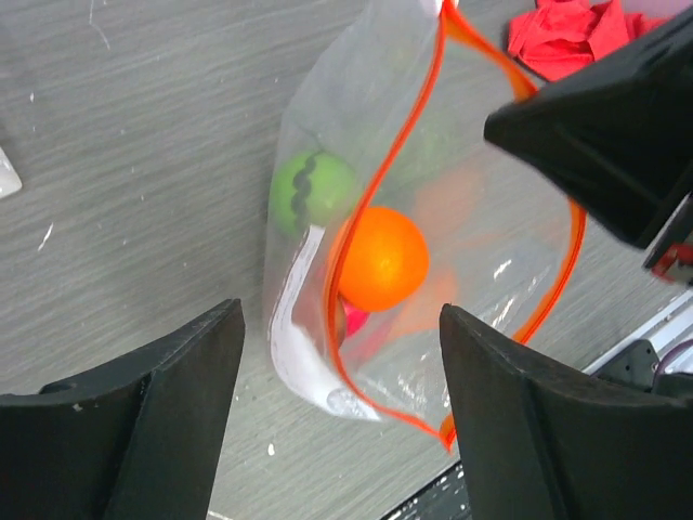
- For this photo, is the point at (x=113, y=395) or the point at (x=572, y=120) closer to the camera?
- the point at (x=113, y=395)
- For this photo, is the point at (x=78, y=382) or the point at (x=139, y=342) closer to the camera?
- the point at (x=78, y=382)
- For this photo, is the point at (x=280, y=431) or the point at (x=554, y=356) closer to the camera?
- the point at (x=280, y=431)
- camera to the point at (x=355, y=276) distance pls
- 11.5 inches
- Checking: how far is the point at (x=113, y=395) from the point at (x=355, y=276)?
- 9.1 inches
